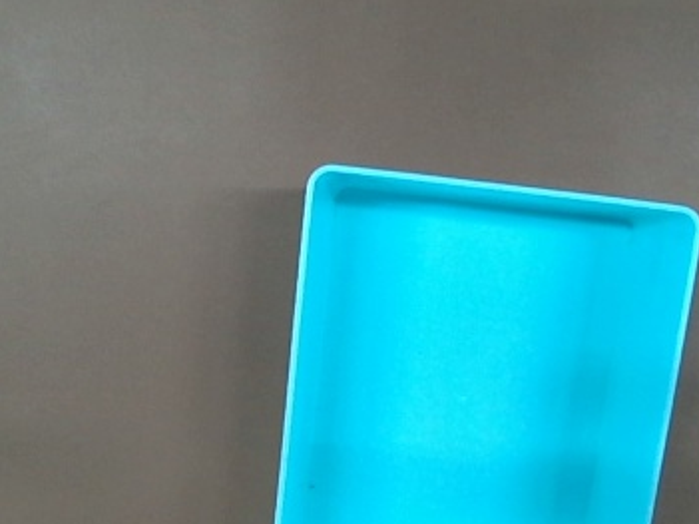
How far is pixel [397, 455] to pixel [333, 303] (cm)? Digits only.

12.7

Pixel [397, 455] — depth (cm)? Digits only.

58.4

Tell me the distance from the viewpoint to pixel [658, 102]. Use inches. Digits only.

22.1

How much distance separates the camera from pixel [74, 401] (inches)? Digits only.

23.6

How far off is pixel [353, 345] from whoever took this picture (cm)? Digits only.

58.1

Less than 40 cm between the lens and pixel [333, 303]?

no

